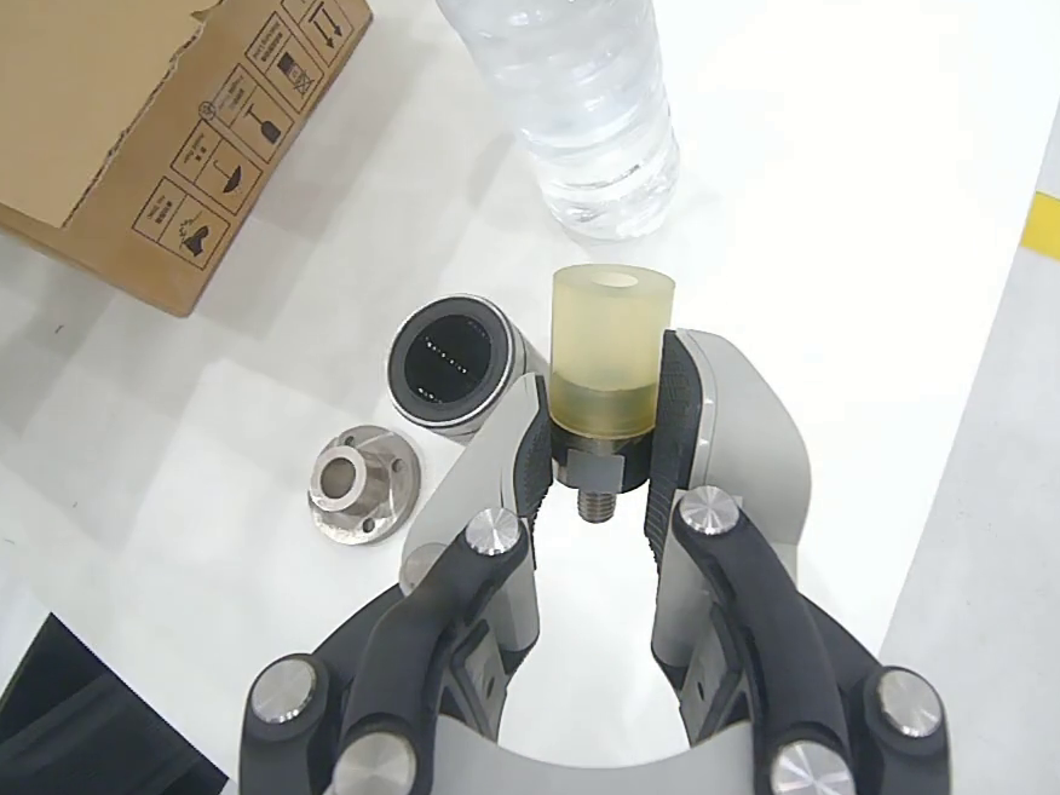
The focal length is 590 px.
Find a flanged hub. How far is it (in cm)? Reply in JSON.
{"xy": [361, 488], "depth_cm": 25.0}
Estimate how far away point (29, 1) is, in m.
0.202
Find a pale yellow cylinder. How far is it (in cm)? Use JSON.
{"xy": [606, 346], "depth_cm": 10.8}
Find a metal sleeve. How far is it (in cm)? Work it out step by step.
Location: (454, 362)
Endpoints: (407, 419), (494, 306)
Size in the image = √((494 − 407)² + (419 − 306)²) = 143 px
Physical size ≈ 5.0 cm
Distance from the camera = focal length × physical size / size in the image = 590 × 5.0 / 143 = 20.6 cm
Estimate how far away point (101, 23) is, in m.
0.195
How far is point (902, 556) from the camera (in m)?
0.222
